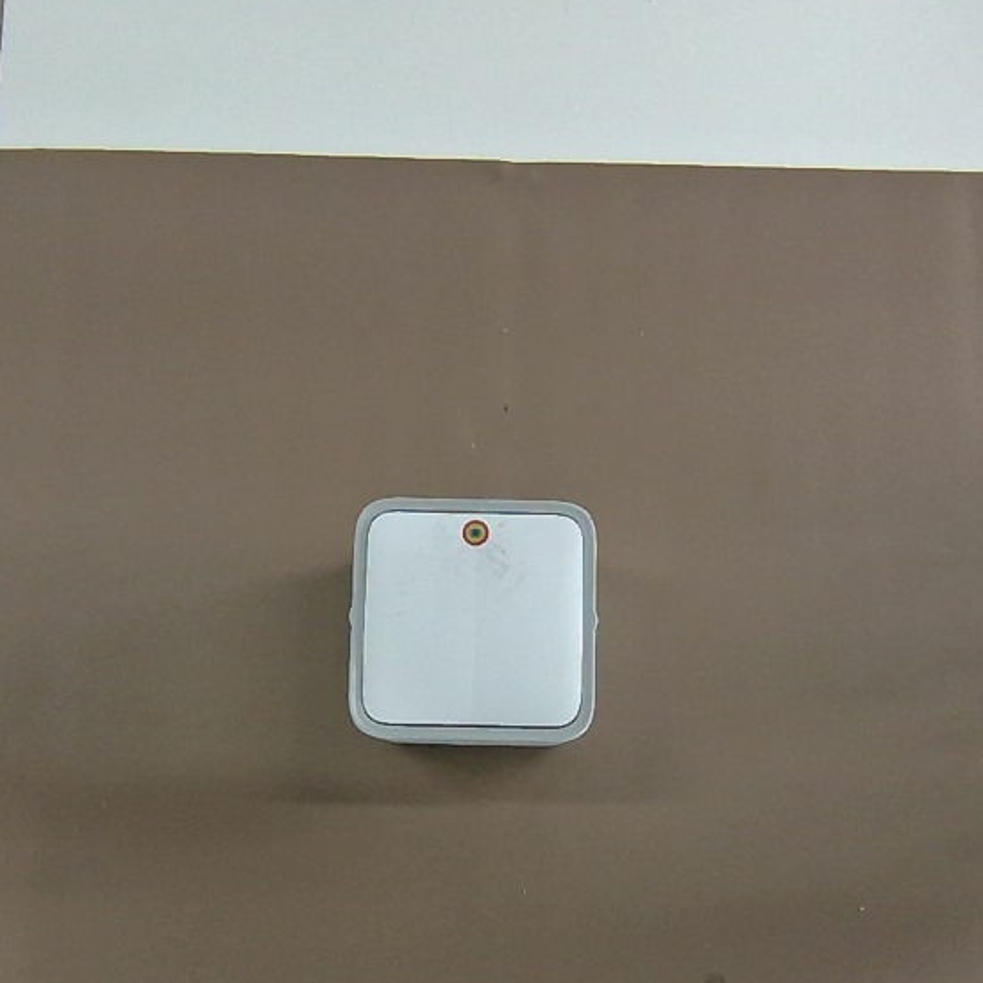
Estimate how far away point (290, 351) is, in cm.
90.9
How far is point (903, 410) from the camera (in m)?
0.906
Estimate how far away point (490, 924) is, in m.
0.854
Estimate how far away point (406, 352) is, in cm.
91.2
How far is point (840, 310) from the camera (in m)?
0.923
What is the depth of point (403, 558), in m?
0.763
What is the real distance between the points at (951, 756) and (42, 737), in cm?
64.6
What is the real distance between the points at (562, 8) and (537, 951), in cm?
71.7
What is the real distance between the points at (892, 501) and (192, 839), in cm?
56.0
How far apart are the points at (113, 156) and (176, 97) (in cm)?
6.7
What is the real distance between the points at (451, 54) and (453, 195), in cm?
11.7
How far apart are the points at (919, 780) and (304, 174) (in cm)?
63.8
